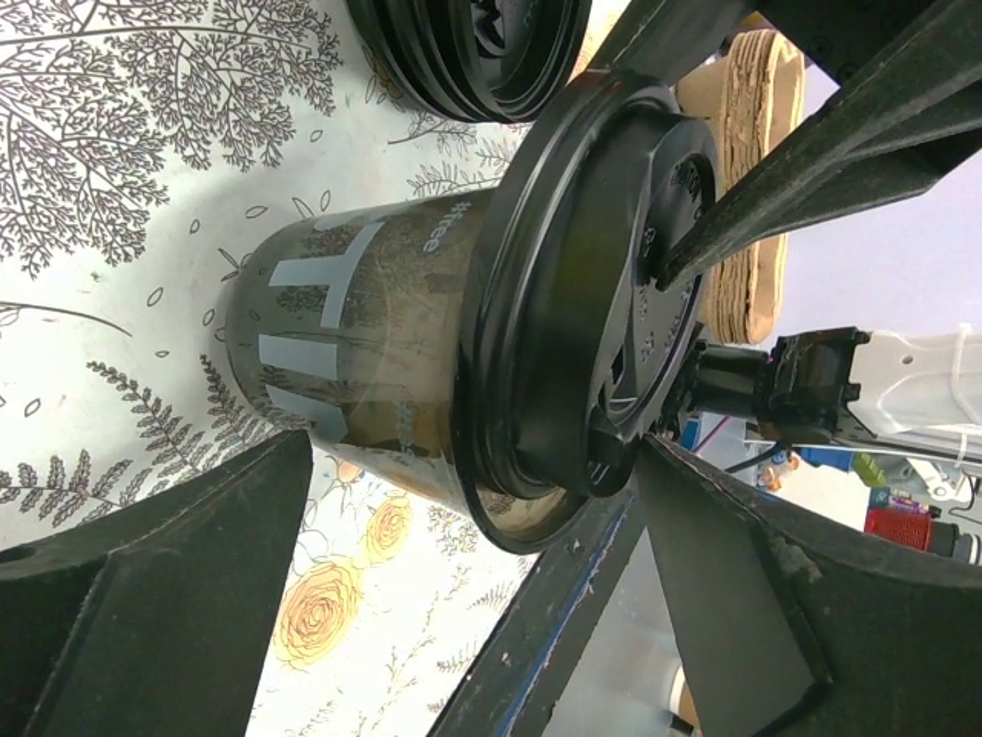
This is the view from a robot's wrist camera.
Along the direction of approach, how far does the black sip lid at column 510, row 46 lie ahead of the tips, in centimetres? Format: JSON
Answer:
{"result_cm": 14.2}
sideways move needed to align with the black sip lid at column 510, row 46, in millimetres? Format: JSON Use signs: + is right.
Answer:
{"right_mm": 11}
